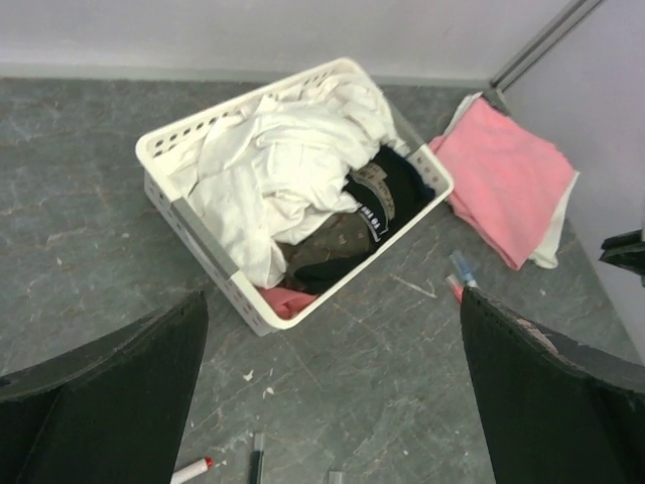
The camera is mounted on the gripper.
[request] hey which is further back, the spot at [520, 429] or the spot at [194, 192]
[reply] spot at [194, 192]
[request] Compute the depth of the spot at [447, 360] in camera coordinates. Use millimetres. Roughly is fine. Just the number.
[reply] 513
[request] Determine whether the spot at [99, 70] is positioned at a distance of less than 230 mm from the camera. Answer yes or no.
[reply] no
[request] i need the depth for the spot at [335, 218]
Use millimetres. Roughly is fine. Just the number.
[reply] 428
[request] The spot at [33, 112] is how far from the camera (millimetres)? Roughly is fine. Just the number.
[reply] 436
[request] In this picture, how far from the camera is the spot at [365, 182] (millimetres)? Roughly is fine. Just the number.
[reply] 470
